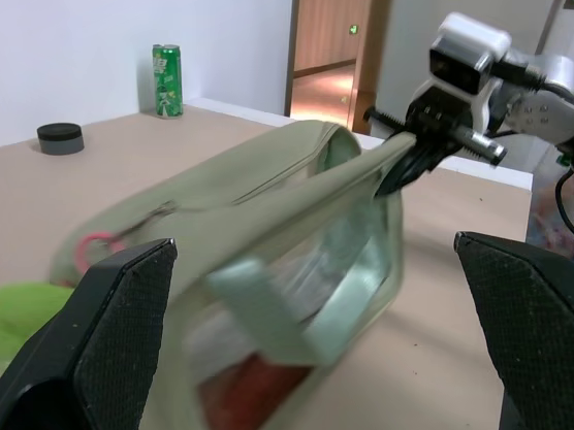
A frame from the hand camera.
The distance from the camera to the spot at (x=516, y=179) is 70.8 cm.
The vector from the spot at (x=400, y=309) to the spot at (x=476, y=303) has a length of 29.7 cm.
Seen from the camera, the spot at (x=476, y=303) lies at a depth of 9.3 cm.
